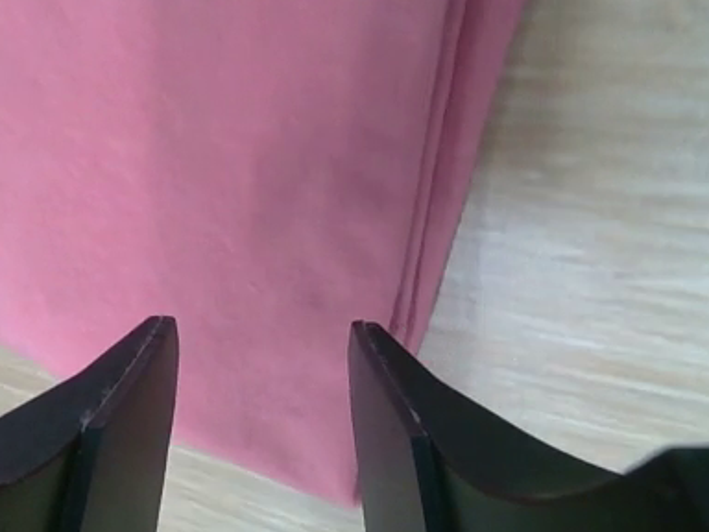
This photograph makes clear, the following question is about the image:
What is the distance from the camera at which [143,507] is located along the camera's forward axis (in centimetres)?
10.9

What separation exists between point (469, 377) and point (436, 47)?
0.313ft

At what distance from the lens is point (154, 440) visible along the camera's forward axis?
0.381 ft

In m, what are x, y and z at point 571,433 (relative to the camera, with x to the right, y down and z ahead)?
(0.058, 0.045, 0.205)

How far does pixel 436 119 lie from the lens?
16.1cm

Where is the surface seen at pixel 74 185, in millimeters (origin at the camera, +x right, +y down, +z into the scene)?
(-80, -23, 198)

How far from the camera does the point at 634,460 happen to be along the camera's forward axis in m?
0.20

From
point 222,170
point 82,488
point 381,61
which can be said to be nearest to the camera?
point 82,488

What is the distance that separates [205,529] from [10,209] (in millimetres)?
149

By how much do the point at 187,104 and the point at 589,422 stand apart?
5.27 inches

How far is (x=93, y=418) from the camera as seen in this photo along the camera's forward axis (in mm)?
86

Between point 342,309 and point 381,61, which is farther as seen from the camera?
point 342,309

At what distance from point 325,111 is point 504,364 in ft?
0.28

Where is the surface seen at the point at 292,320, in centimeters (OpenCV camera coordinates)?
(-1.7, 1.4, 19.3)

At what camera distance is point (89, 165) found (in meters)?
0.19

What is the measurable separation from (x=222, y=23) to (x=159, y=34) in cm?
1.7

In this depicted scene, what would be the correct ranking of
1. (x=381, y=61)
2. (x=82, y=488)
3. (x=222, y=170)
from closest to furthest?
(x=82, y=488) < (x=381, y=61) < (x=222, y=170)

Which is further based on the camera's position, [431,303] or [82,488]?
[431,303]

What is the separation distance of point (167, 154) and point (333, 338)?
65 mm

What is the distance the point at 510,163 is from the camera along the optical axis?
6.94 inches

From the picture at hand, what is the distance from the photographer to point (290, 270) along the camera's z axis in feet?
0.61

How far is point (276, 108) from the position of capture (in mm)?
169

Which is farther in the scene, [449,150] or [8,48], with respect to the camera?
[8,48]
